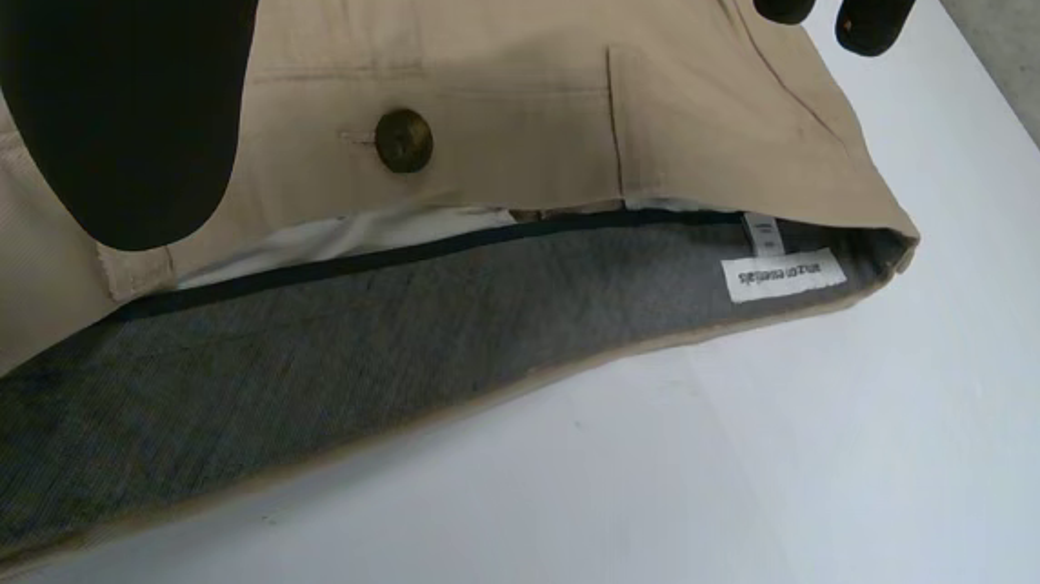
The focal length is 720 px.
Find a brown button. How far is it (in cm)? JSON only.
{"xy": [402, 139], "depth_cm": 21.8}
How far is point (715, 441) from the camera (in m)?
0.237
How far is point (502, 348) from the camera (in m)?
0.206
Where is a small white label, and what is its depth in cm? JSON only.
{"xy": [782, 275], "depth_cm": 29.4}
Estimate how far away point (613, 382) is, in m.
0.225
